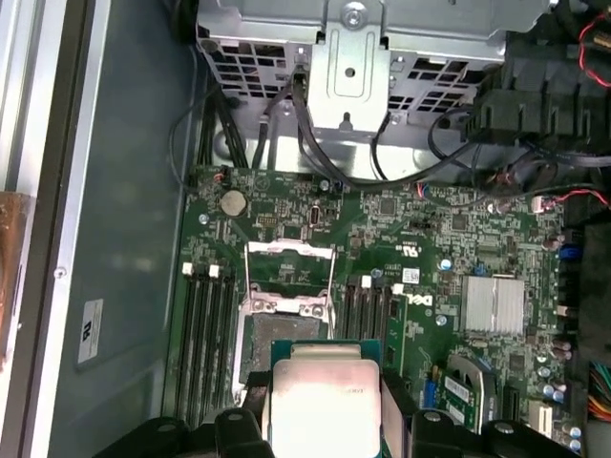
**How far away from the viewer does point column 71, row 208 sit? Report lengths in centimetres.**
15.4 centimetres

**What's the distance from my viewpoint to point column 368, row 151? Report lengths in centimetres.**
32.2 centimetres

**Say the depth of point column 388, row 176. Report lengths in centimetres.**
31.8 centimetres

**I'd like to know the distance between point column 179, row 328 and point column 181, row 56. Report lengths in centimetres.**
20.6 centimetres

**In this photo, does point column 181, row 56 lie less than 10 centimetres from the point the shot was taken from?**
No

